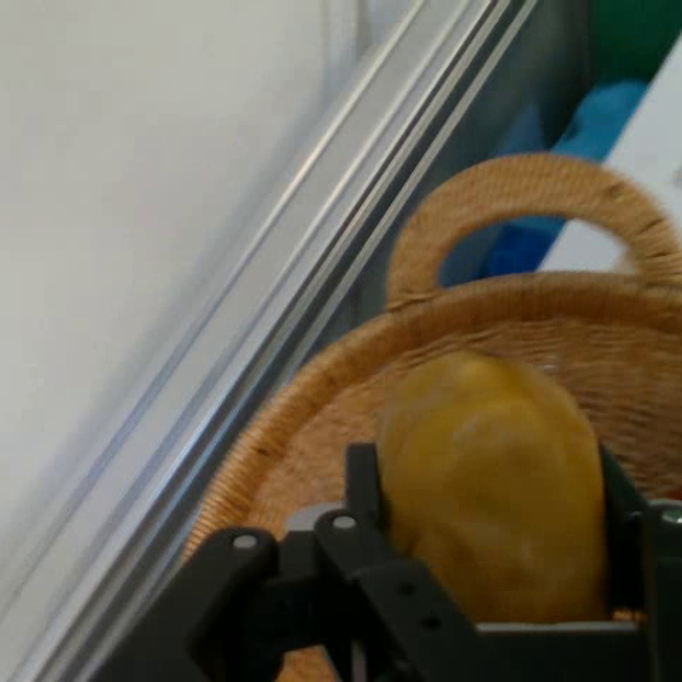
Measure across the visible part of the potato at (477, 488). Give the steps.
Real span ≈ 3.8 cm
Edge pixels: (385, 493), (602, 482)
Apparent span = √((602 − 385)² + (493 − 482)²) = 217 px
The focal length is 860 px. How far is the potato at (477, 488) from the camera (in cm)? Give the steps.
Distance from the camera = focal length × real span / apparent span = 860 × 3.8 / 217 = 15.1 cm
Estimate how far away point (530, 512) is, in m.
0.143
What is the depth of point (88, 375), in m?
0.501
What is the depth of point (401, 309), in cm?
34.4
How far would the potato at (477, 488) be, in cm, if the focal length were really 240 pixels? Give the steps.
Distance from the camera = focal length × real span / apparent span = 240 × 3.8 / 217 = 4.2 cm
